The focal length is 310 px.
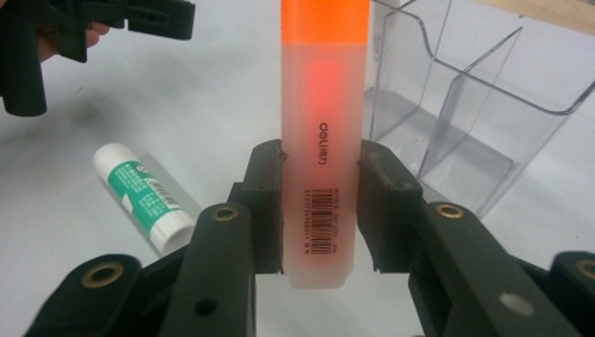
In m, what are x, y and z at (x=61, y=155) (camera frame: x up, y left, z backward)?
(0.011, 0.188, -0.242)

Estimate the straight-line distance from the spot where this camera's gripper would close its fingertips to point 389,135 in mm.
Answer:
102

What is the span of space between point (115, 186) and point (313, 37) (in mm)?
170

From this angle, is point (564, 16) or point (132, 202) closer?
point (132, 202)

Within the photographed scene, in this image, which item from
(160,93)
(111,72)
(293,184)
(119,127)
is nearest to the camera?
(293,184)

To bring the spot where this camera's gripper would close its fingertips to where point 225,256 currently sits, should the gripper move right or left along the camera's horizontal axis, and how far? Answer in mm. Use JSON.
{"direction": "left", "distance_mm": 22}

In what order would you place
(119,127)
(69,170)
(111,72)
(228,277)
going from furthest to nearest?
1. (111,72)
2. (119,127)
3. (69,170)
4. (228,277)

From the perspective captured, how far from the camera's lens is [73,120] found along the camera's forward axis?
0.27 meters

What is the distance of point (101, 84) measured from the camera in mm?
294

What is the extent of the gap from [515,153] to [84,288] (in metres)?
0.16

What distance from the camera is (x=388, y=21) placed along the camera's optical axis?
0.470 feet

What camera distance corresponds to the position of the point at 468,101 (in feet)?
0.44

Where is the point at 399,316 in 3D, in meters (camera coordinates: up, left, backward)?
(-0.075, -0.052, -0.154)

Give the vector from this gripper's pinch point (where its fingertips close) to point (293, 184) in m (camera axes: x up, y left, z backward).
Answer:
(0.004, 0.010, 0.023)

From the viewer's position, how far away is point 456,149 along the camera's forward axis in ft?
0.52

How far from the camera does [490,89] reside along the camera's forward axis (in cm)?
12.3

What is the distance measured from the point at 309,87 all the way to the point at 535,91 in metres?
0.24

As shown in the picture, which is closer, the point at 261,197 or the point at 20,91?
the point at 261,197

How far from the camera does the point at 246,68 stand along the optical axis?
0.29 metres

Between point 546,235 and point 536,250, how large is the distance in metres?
0.01

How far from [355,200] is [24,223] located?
234 millimetres

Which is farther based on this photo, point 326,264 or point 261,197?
point 326,264

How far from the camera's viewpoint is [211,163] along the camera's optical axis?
224 mm

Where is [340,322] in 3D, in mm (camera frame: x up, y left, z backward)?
(-78, -22, -155)

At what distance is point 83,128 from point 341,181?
26.2 centimetres

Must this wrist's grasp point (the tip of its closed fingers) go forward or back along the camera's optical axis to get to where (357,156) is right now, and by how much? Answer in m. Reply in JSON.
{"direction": "back", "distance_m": 0.024}

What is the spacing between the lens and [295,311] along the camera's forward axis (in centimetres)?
16.0
